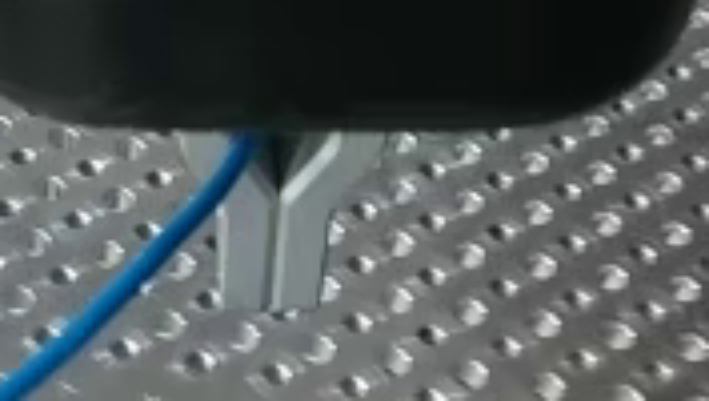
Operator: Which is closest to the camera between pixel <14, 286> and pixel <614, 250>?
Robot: pixel <14, 286>
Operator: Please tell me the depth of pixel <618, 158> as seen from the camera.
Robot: 38.8 cm
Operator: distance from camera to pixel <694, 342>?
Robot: 34.8 cm
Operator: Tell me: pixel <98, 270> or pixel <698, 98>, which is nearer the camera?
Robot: pixel <98, 270>
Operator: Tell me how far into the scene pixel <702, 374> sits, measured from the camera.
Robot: 34.0 cm
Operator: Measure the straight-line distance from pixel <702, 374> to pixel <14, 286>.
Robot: 18.4 cm
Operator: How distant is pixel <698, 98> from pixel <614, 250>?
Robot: 7.8 cm
